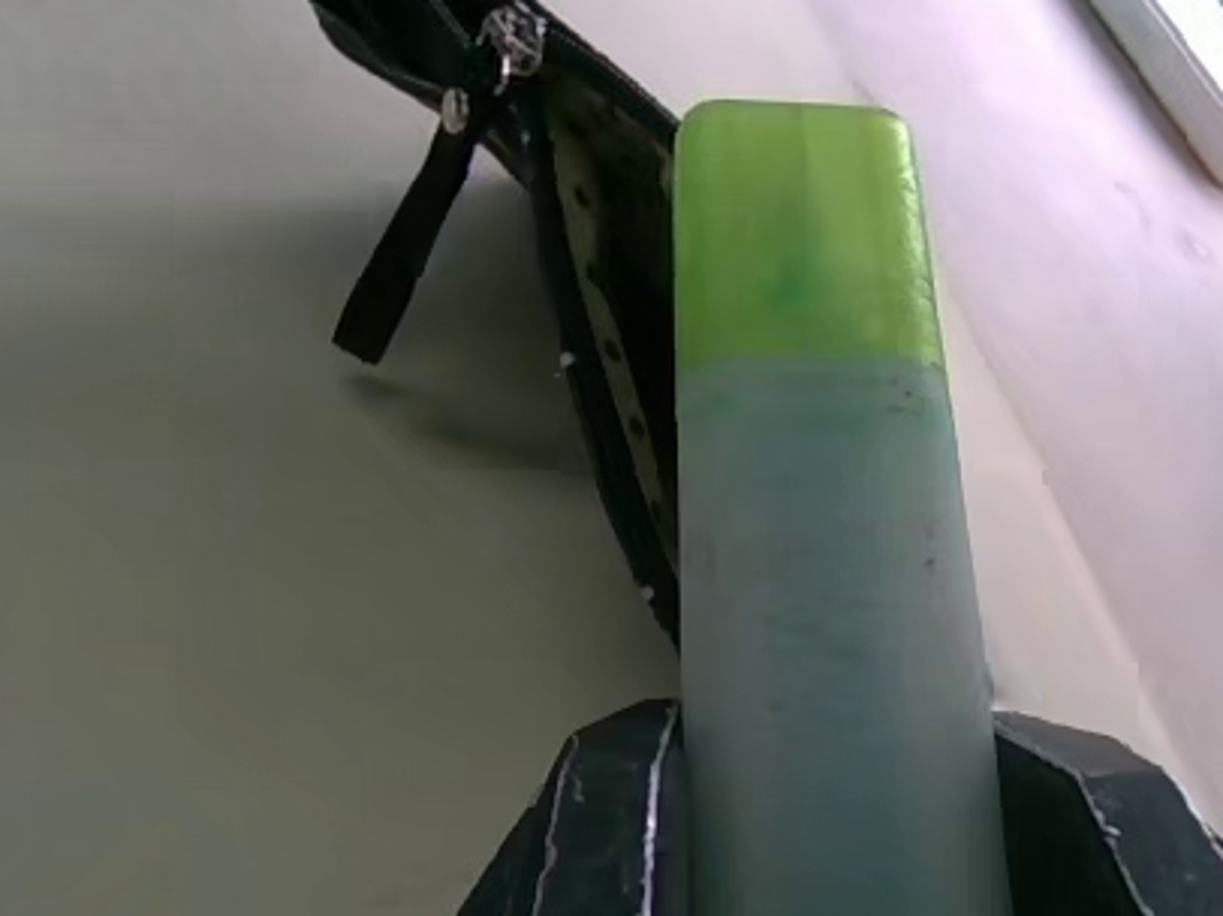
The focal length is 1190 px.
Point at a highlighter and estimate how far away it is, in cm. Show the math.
Pixel: (814, 649)
Endpoints: (686, 726), (990, 713)
Size in pixels = sqrt((990 - 686)^2 + (726 - 713)^2) = 304 px
Actual size ≈ 2.3 cm
Distance = focal length * actual size / size in pixels = 1190 * 2.3 / 304 = 9.0 cm
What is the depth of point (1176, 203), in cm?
52.9
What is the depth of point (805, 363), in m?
0.10
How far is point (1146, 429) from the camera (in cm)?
38.8
